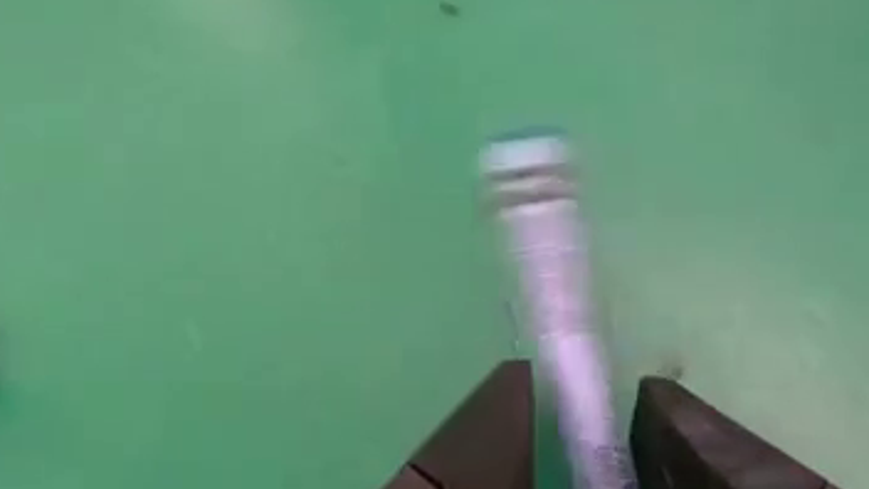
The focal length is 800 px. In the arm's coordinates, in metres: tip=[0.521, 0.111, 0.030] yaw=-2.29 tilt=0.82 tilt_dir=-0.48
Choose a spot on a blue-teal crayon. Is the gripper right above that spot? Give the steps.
Blue-teal crayon: at (556, 297)
Where the gripper would land: (607, 410)
Error right in the picture ~ -0.007 m
Error up in the picture ~ 0.017 m
Picture right, in the arm's axes = (cos(yaw), sin(yaw)) = (cos(-2.29), sin(-2.29)) = (-0.659, -0.752)
Picture up, in the arm's axes = (-sin(yaw), cos(yaw)) = (0.752, -0.659)
Move = error right * picture right + error up * picture up = -0.007 * (-0.659, -0.752) + 0.017 * (0.752, -0.659) = (0.017, -0.006) m
Target = tip + move = (0.521, 0.111) + (0.017, -0.006) = (0.538, 0.105) m
Distance to move = sqrt(0.017**2 + (-0.006)**2) = 0.018 m
Lined up (within 0.02 m)? 0.018 < 0.02, so yes
